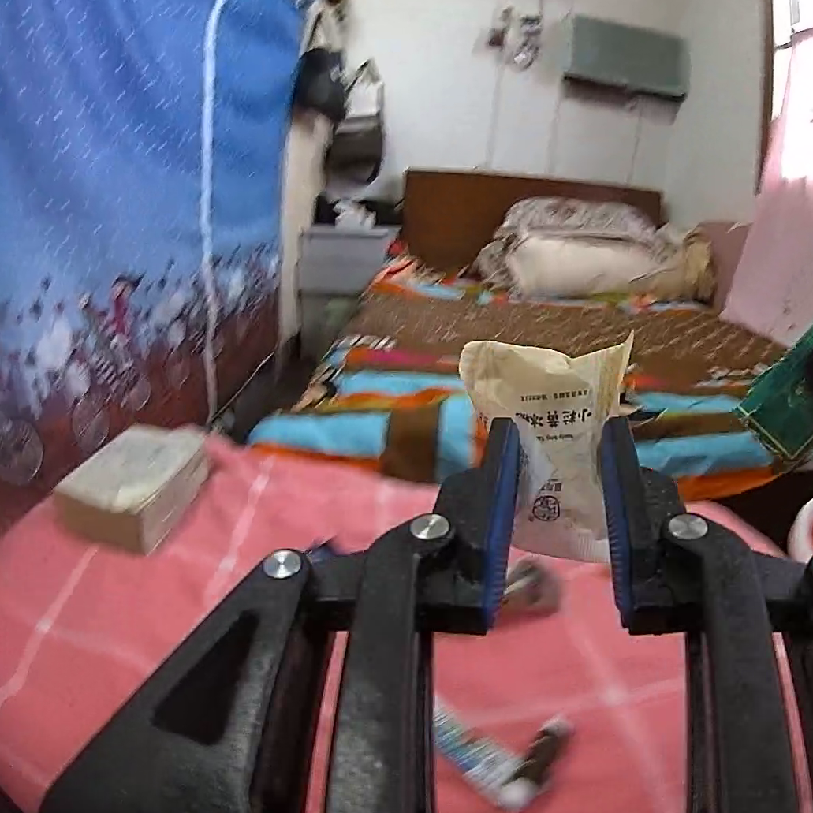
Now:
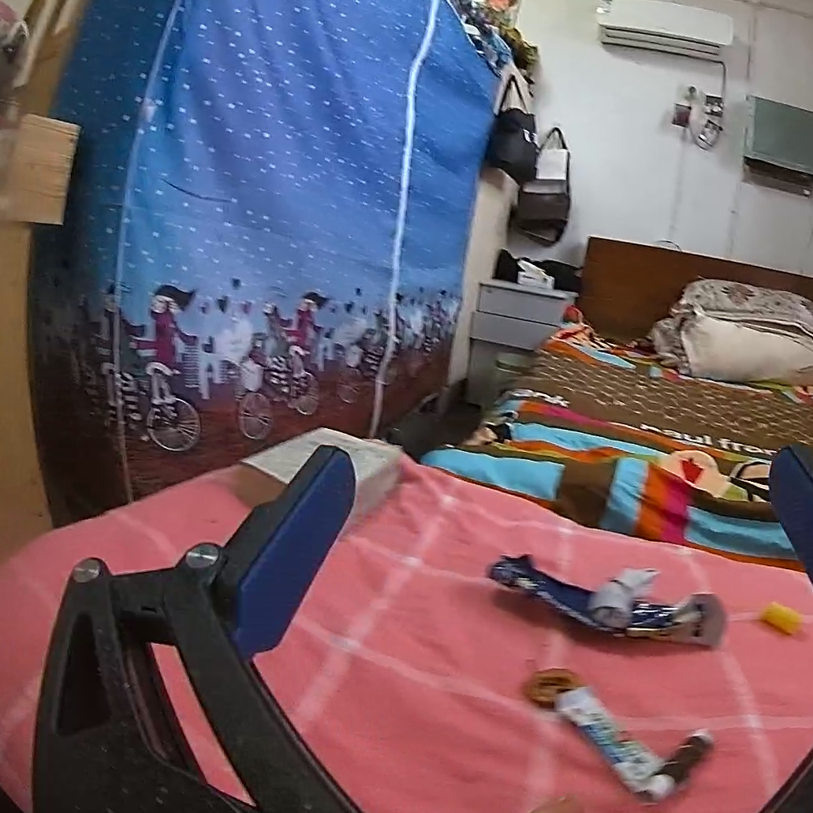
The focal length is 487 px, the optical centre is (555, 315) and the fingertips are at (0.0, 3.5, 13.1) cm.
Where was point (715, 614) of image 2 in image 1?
[549, 576]
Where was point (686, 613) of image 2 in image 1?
[517, 579]
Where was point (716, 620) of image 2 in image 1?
[552, 582]
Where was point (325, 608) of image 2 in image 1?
[151, 637]
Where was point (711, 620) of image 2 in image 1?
[547, 582]
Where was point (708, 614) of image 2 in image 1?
[542, 576]
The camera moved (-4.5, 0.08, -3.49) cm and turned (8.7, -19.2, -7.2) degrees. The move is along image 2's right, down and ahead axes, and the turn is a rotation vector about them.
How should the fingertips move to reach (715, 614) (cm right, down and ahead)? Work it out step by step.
In image 1: (549, 576)
Lens distortion: too large to triangulate
Depth by eye ≈ 24.2 cm
Right of the camera ≈ 9.7 cm
Down from the camera ≈ 18.1 cm
From the fingertips = (right, down, depth) - fingertips = (9.7, 18.1, 24.2) - (0.0, 3.5, 13.1) = (9.7, 14.6, 11.1) cm
Between the fingers? no
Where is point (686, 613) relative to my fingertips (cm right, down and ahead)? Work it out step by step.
In image 1: (517, 579)
Lens distortion: too large to triangulate
Depth by eye ≈ 24.6 cm
Right of the camera ≈ 7.9 cm
Down from the camera ≈ 18.0 cm
From the fingertips = (right, down, depth) - fingertips = (7.9, 18.0, 24.6) - (0.0, 3.5, 13.1) = (7.9, 14.5, 11.5) cm
Between the fingers? no
